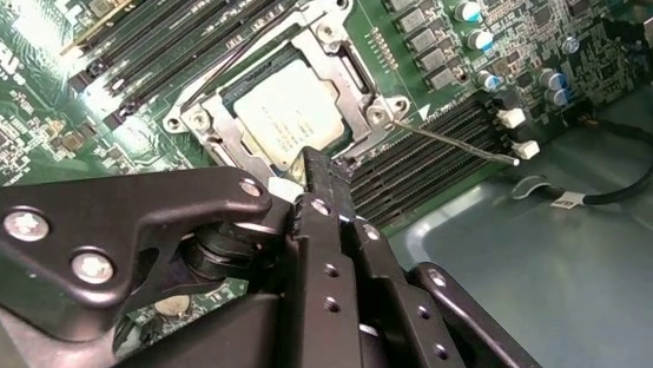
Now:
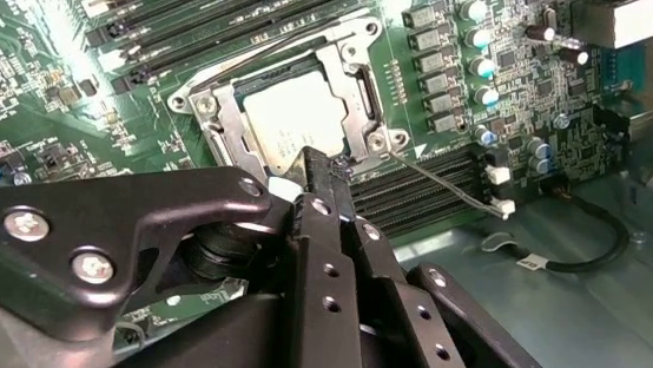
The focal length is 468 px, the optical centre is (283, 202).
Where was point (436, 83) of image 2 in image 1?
[423, 40]
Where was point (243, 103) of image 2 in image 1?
[234, 108]
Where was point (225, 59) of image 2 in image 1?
[206, 71]
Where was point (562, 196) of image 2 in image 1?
[589, 123]
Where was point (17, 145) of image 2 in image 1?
hidden
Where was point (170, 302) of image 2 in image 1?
hidden
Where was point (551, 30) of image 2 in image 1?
out of view
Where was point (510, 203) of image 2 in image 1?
[533, 144]
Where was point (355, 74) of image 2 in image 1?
[337, 53]
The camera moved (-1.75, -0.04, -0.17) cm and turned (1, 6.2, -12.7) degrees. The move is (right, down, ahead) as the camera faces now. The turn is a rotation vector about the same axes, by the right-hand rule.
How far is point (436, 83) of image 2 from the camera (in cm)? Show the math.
Same point in image 1: (423, 40)
Lens distortion: small
Corrected for the turn = (423, 40) rotated by (-1, -6.2, 12.7) degrees = (399, 82)
Parallax in x = 399 − 436 = -37 px
Pixels from centre = 399 − 283 = 116 px
Depth = (focal length × move right − pixels from centre × move ahead) / parallax = (468 × (-1.75) − 116 × (-0.17)) / (-37) = (-819 − (-19.72)) / (-37) = -799.28 / (-37) = 21.6 cm
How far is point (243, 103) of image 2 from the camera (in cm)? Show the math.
Same point in image 1: (234, 108)
Lens distortion: small
Corrected for the turn = (234, 108) rotated by (-1, -6.2, 12.7) degrees = (204, 101)
Parallax in x = 204 − 243 = -39 px
Pixels from centre = 204 − 283 = -79 px
Depth = (focal length × move right − pixels from centre × move ahead) / parallax = (468 × (-1.75) − (-79) × (-0.17)) / (-39) = (-819 − 13.43) / (-39) = -832.43 / (-39) = 21.3 cm
